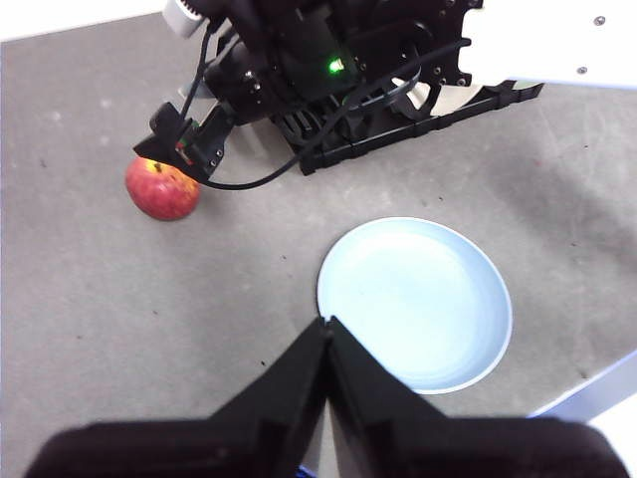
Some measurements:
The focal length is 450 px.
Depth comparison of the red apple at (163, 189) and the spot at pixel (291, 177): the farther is the spot at pixel (291, 177).
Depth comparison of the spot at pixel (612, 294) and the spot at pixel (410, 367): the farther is the spot at pixel (612, 294).
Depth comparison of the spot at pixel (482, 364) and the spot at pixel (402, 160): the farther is the spot at pixel (402, 160).
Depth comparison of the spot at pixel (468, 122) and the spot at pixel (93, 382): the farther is the spot at pixel (468, 122).
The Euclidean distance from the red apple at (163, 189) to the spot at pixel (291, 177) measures 158 mm.
